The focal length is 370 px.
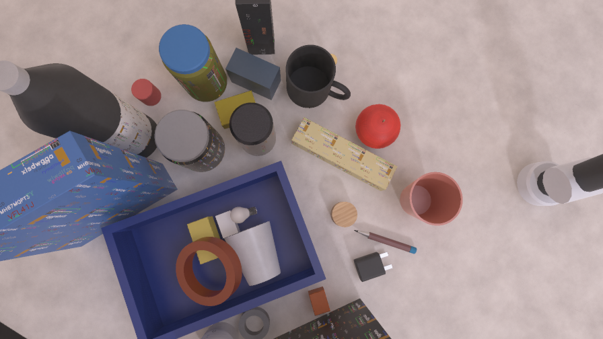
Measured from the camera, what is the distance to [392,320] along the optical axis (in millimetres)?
651

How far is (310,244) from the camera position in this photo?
1.926 feet

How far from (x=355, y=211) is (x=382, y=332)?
21.6cm

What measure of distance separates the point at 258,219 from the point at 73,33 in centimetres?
48.7

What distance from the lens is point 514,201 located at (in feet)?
2.230

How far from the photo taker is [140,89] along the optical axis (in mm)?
638

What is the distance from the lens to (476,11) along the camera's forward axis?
0.717 m

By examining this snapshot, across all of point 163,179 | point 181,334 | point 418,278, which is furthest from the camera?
point 418,278

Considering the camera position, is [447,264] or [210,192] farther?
[447,264]

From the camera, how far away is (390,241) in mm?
654

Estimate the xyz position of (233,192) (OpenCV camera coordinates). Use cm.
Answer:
(-12.2, 4.1, 66.4)

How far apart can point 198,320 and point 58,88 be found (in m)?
0.376

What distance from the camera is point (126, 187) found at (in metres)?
0.481

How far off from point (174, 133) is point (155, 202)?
7.09 inches

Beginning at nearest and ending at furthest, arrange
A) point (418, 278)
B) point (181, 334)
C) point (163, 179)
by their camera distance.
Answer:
1. point (181, 334)
2. point (163, 179)
3. point (418, 278)

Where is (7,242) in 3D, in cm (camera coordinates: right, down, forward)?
(-33.1, 8.2, 41.9)

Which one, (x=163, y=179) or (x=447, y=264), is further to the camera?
(x=447, y=264)

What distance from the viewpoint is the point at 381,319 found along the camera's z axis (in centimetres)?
65.1

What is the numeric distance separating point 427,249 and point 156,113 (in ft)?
1.796

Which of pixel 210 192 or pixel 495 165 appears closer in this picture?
pixel 210 192

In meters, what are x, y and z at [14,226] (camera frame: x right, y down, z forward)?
(-0.299, 0.059, 0.387)

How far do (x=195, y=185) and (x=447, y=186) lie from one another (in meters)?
0.433

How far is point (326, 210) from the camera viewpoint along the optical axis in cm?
66.8
